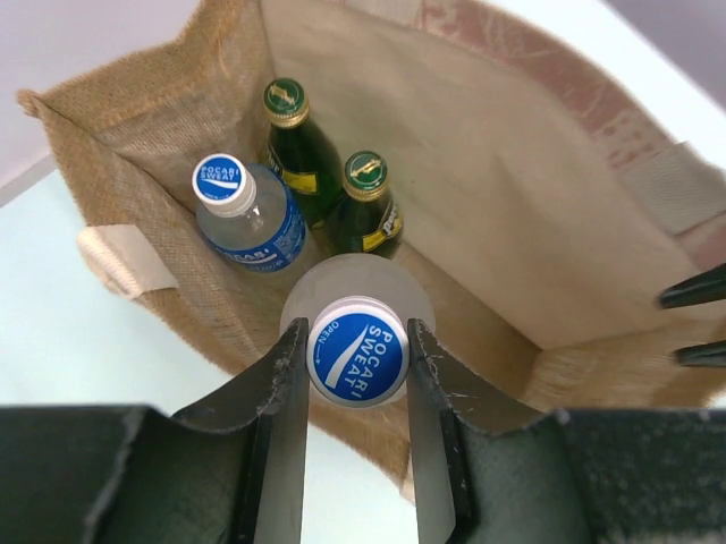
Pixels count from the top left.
the white webbing handle seen at column 115, row 258 depth estimate - 0.183 meters
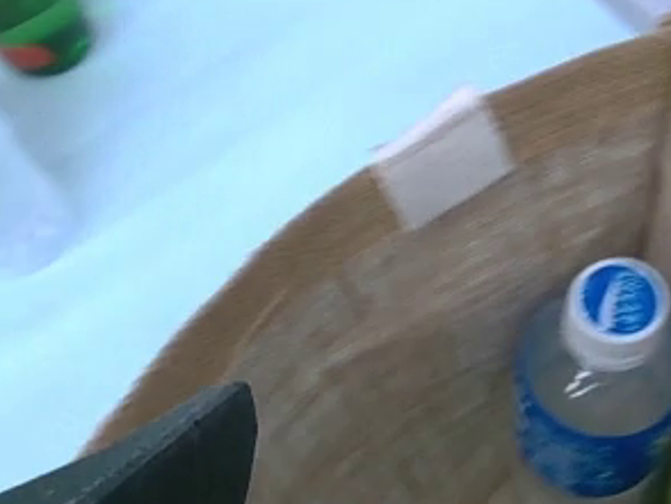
the spot at pixel column 322, row 343 depth estimate - 0.277 meters
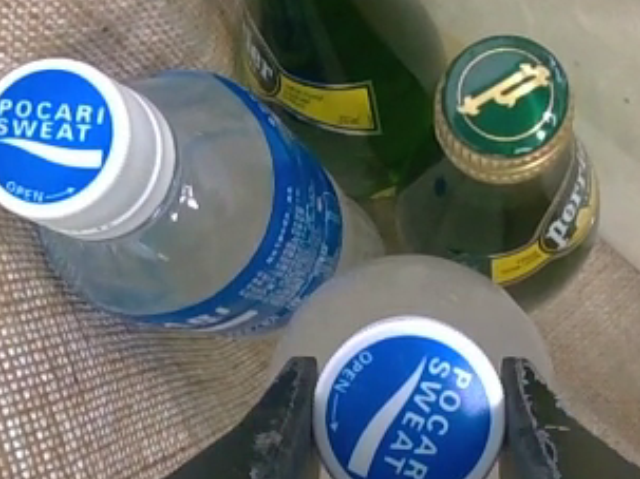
the Pocari Sweat bottle seen at column 410, row 412 depth estimate - 0.125 meters
